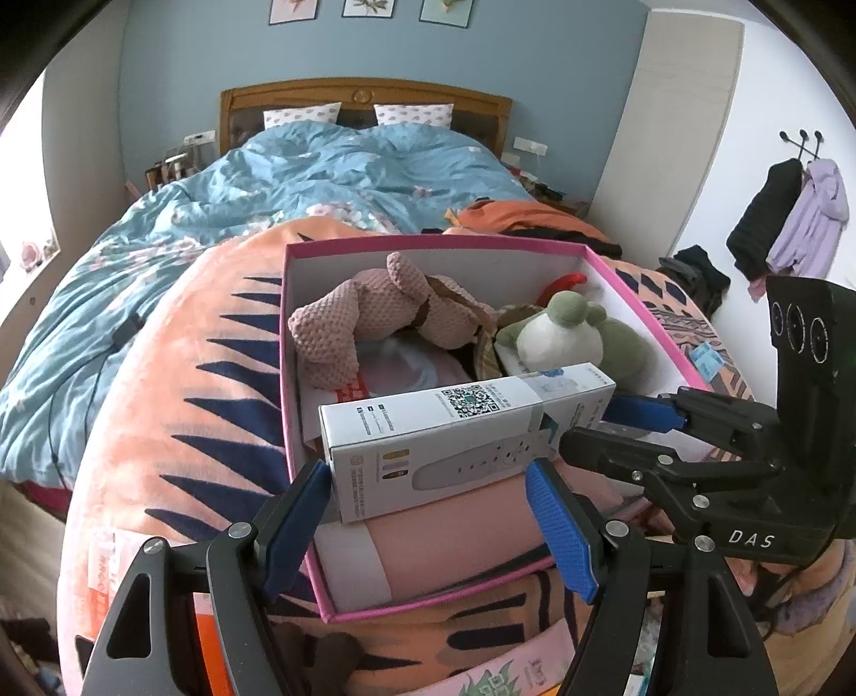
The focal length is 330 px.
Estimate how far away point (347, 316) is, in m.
0.19
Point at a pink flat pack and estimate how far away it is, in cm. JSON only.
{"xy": [455, 536], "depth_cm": 12.5}
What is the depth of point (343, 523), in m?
0.12
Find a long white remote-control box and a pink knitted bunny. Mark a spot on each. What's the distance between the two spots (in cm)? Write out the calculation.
Long white remote-control box: pixel (460, 434), depth: about 12.0 cm
Pink knitted bunny: pixel (375, 316), depth: about 22.5 cm
Gap in the image plane: about 8.0 cm
Depth gap = 22.5 - 12.0 = 10.5 cm
Total distance = sqrt(gap in the image plane^2 + depth gap^2) = sqrt(8.0^2 + 10.5^2) = 13.2 cm
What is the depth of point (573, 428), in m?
0.14
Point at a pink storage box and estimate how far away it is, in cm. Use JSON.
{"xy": [284, 343], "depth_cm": 16.2}
